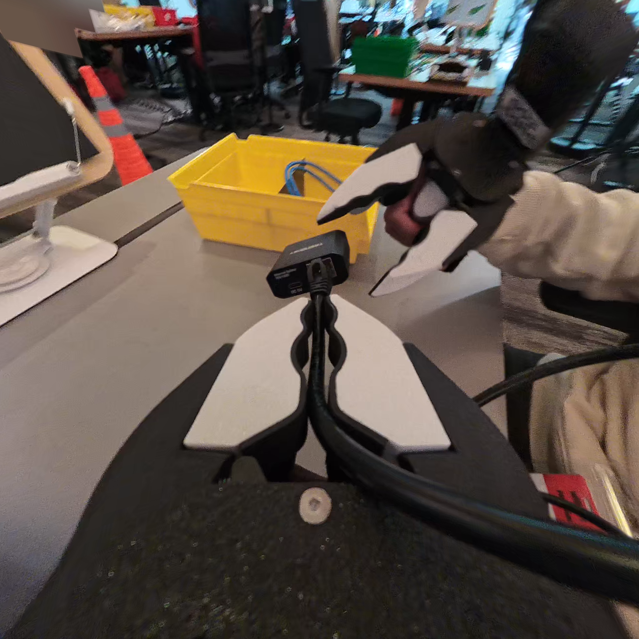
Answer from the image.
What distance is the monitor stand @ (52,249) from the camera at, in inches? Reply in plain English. That's 16.6 inches.
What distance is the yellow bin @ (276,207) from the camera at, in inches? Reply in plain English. That's 14.5 inches.
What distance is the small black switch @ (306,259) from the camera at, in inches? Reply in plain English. That's 6.6 inches.
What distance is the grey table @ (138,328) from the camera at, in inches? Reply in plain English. That's 13.0 inches.
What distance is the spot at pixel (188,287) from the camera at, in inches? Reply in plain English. That's 15.0 inches.
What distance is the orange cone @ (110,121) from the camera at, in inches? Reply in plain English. That's 57.3 inches.
